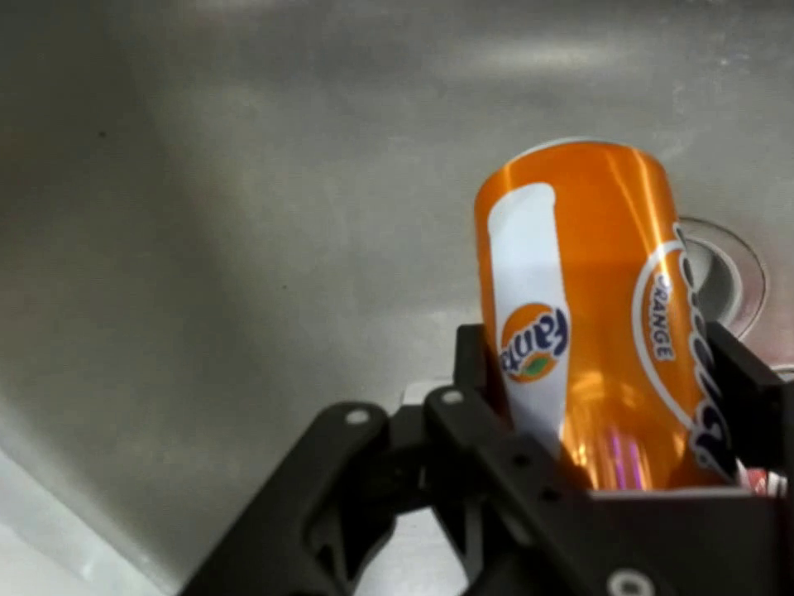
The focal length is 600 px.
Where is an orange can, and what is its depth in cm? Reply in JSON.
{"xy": [600, 272], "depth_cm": 13.9}
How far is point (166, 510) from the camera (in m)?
0.191
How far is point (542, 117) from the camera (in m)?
0.212
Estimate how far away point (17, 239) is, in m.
0.130
